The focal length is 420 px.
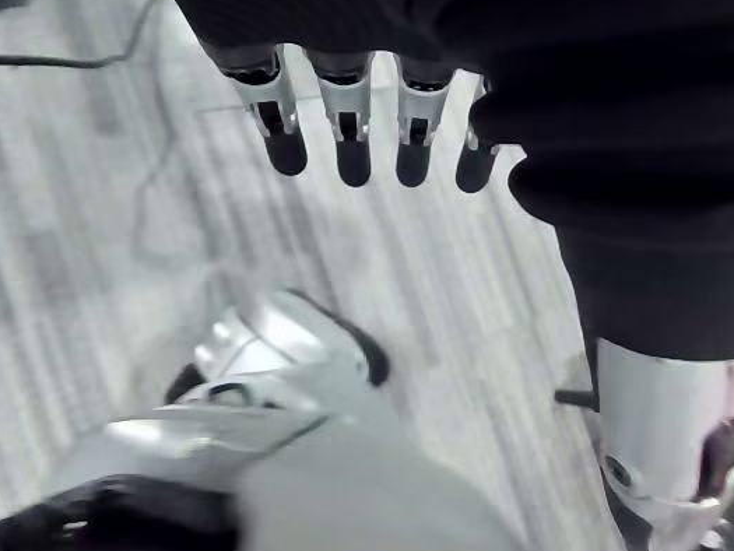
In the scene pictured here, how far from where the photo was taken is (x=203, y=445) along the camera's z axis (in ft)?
0.66

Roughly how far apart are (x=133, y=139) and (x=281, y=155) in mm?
485

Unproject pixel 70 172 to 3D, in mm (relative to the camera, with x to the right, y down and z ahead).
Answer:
(-364, -127, 532)

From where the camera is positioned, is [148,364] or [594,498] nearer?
[148,364]

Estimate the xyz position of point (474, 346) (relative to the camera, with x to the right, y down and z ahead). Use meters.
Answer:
(0.181, 0.118, 0.694)

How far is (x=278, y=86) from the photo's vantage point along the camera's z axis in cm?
13.4

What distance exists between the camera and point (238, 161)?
1.962 ft

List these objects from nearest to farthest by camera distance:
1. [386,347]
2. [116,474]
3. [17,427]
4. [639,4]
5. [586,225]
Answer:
[639,4], [586,225], [116,474], [17,427], [386,347]

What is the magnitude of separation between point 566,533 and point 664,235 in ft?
2.73

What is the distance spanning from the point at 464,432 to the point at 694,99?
2.276ft

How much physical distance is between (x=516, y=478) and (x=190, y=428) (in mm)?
622

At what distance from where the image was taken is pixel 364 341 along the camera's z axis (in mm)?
629

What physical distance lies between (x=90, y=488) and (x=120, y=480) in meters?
0.01

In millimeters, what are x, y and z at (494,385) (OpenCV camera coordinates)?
(215, 185, 696)

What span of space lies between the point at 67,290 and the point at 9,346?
0.270 feet

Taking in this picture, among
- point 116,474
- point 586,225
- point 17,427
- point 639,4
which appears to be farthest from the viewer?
point 17,427

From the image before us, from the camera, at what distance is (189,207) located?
57.0cm

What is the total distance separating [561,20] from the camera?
0.05 meters

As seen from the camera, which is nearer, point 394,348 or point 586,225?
point 586,225

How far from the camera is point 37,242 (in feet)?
1.68

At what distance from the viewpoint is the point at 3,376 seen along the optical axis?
19.14 inches

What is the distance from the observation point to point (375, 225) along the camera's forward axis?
2.153 ft

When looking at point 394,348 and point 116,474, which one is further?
point 394,348
